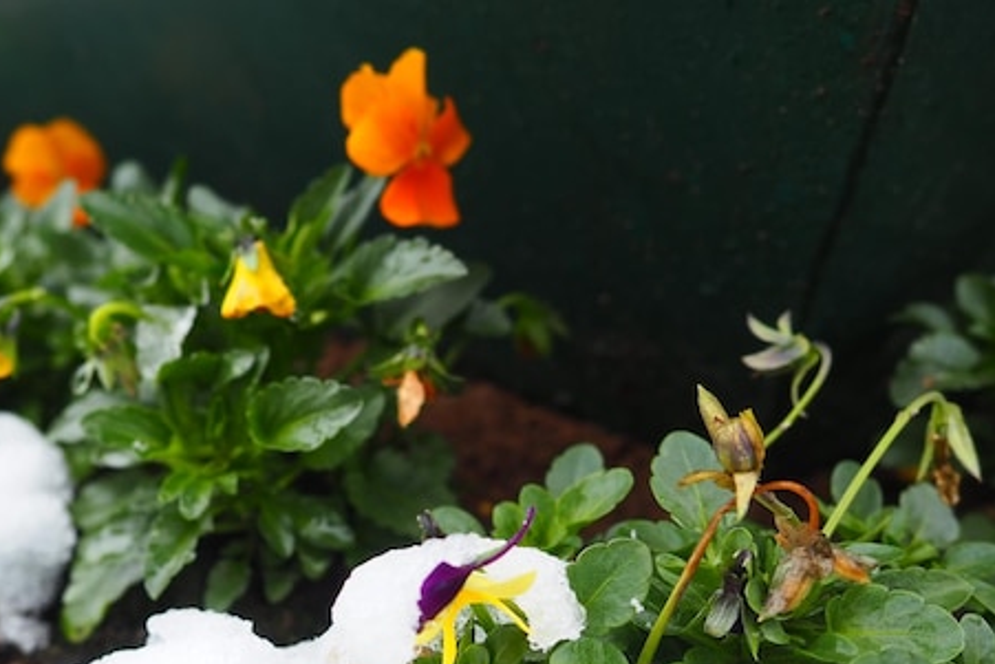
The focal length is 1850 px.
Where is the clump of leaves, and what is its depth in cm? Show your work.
Pixel: (257, 393)
Edge pixels: (62, 623), (389, 234)
Size in pixels = √((389 − 62)² + (623 − 234)²) = 508 px
Actual size ≈ 13.3 cm
Depth = focal length × actual size / size in pixels = 1850 × 13.3 / 508 = 48.4 cm
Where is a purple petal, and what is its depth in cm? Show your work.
Pixel: (459, 574)
Edge pixels: (418, 623), (535, 517)
Size in pixels = √((535 − 418)² + (623 − 517)²) = 158 px
Actual size ≈ 3.0 cm
Depth = focal length × actual size / size in pixels = 1850 × 3.0 / 158 = 35.1 cm
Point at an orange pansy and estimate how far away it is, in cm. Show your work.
Pixel: (404, 140)
Edge pixels: (369, 65), (435, 226)
Size in pixels = √((435 − 369)² + (226 − 65)²) = 174 px
Actual size ≈ 4.5 cm
Depth = focal length × actual size / size in pixels = 1850 × 4.5 / 174 = 47.8 cm
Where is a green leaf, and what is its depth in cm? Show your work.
Pixel: (887, 625)
Edge pixels: (828, 623), (960, 629)
Size in pixels = √((960 − 828)² + (629 − 623)²) = 132 px
Actual size ≈ 2.7 cm
Depth = focal length × actual size / size in pixels = 1850 × 2.7 / 132 = 37.8 cm
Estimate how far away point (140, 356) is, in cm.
47.2
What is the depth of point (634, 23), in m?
0.49
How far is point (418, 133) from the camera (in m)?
0.48
